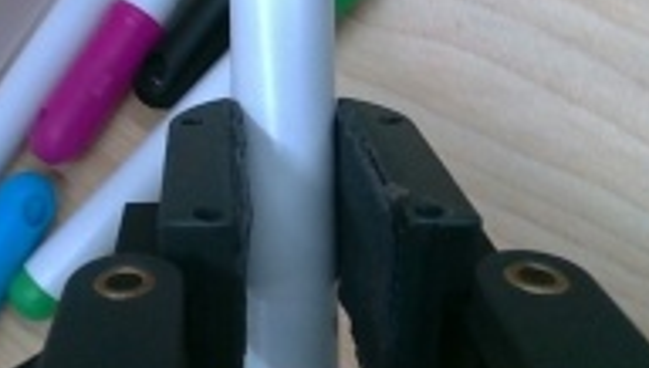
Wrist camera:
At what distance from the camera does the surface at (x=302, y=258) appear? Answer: Roughly 9.9cm.
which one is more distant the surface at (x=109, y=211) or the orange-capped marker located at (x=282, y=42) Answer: The surface at (x=109, y=211) is further away.
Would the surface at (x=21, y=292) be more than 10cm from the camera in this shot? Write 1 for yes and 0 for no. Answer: 1
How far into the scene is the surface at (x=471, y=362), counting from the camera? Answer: 7.9cm or so.
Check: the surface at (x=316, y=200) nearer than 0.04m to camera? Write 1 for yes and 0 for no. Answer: 0
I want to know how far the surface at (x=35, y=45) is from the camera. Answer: 18.6cm or so.
